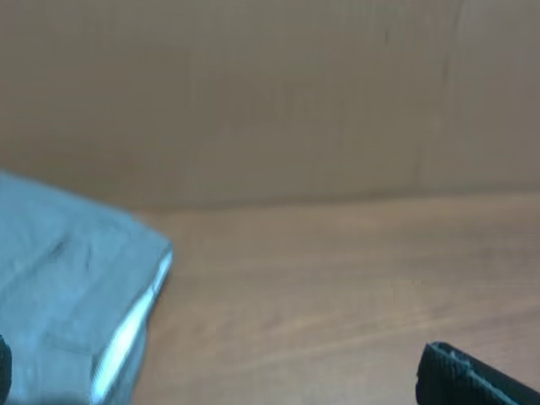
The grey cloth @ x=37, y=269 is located 36.8cm from the end effector's fingertips.
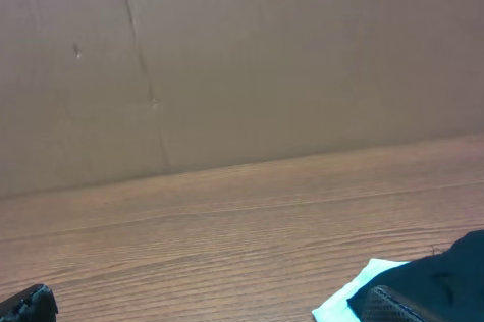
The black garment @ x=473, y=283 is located 31.7cm from the end effector's fingertips.
